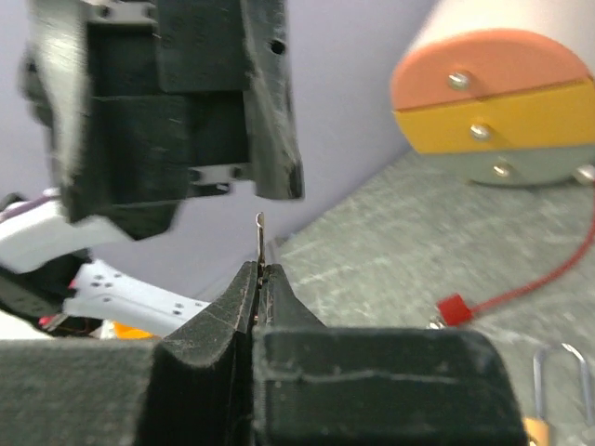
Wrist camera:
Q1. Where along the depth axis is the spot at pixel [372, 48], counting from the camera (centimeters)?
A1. 65.6 cm, roughly.

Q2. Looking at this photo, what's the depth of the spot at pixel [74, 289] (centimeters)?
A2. It's roughly 46.1 cm from the lens.

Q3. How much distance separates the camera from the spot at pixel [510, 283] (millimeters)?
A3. Roughly 500 mm.

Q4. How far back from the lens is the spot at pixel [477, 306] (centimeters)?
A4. It's roughly 50.4 cm from the lens.

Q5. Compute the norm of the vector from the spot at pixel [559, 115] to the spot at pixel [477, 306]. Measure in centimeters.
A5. Close to 23.3 cm.

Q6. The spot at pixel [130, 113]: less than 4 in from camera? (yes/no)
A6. No.

